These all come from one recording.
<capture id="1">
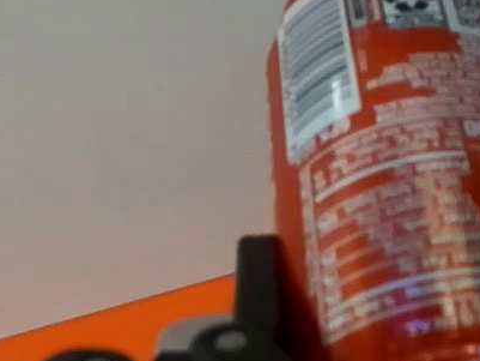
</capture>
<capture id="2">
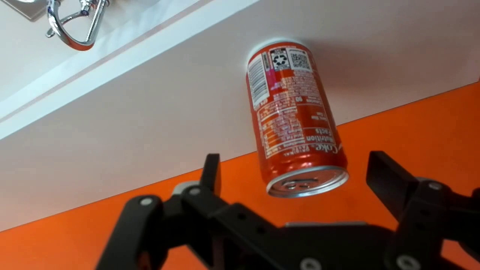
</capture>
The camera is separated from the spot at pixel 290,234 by 8 centimeters.
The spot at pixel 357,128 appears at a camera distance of 33 centimeters.
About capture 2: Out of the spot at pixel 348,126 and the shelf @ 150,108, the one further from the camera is the spot at pixel 348,126.
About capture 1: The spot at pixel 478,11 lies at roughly 17 centimeters from the camera.
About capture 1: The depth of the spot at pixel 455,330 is 12 centimeters.
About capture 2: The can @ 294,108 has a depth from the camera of 17 centimeters.
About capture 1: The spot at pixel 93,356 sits 12 centimeters from the camera.
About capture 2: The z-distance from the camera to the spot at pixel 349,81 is 26 centimeters.
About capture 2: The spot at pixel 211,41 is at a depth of 20 centimeters.
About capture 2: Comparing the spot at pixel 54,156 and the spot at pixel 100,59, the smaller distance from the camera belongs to the spot at pixel 54,156.
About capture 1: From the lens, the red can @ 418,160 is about 14 centimeters away.
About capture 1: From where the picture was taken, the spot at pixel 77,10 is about 21 centimeters away.
